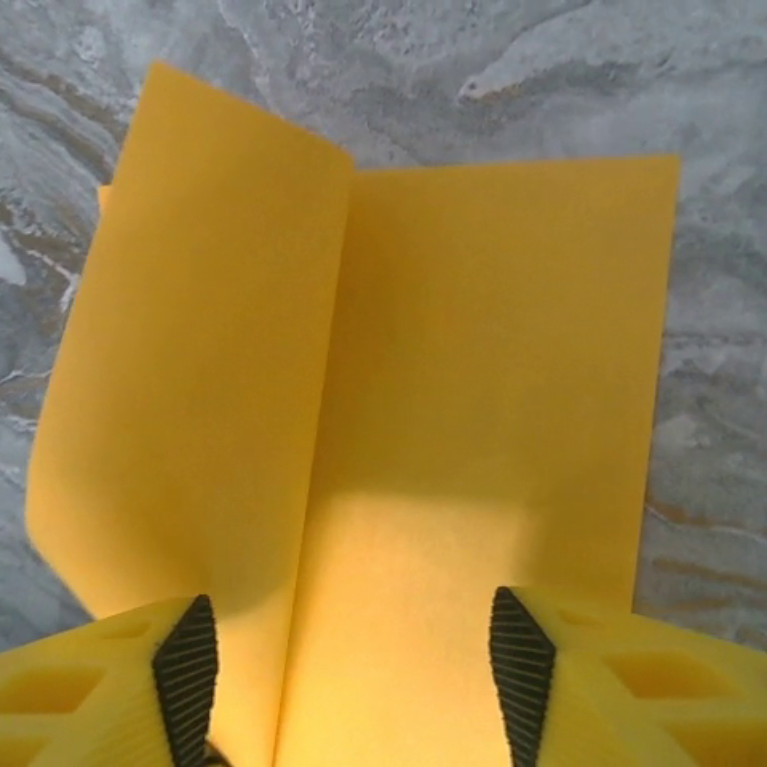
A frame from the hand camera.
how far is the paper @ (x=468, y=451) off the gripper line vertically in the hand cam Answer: up 2.2 cm
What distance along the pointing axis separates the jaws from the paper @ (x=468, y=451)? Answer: approximately 1.2 cm
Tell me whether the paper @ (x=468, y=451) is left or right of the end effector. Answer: right
